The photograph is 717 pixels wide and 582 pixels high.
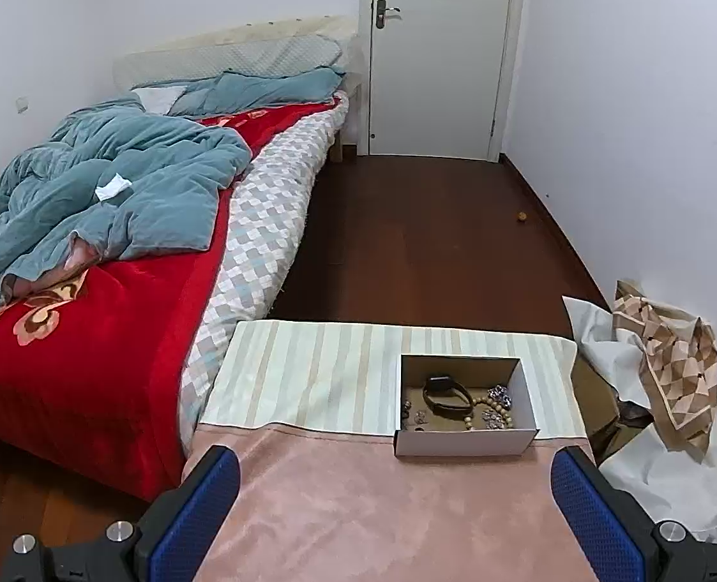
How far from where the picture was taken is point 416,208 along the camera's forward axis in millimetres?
1909

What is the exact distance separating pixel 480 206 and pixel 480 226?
20.8 cm

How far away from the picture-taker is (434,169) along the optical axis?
2.301 m

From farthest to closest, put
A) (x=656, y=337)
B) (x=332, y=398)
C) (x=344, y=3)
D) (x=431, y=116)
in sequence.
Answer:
1. (x=431, y=116)
2. (x=344, y=3)
3. (x=656, y=337)
4. (x=332, y=398)

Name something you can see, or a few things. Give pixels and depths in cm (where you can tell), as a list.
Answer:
- black band (445,394)
- cloth-covered table (391,547): 38.4 cm
- small white cardboard box (464,440): 44.4 cm
- closed white door (442,30): 190.2 cm
- wooden bead bracelet (486,410)
- bed (90,311): 62.1 cm

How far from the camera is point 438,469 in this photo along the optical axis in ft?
1.517

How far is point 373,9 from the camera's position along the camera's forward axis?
1.835 metres

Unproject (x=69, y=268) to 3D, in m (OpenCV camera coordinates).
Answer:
(-0.659, -0.071, 0.713)

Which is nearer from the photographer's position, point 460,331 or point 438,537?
point 438,537

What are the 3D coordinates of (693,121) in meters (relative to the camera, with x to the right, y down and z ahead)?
(0.890, -0.510, 0.706)

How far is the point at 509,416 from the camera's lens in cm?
51.2

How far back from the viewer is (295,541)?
15.36 inches

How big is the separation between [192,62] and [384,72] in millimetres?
1158

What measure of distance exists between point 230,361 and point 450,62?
2194 millimetres

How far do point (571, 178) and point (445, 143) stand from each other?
105.8cm

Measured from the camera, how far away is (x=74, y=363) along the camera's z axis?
1.749 feet

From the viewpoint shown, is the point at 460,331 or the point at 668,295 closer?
the point at 460,331

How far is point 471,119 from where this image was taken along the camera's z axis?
2.270 metres
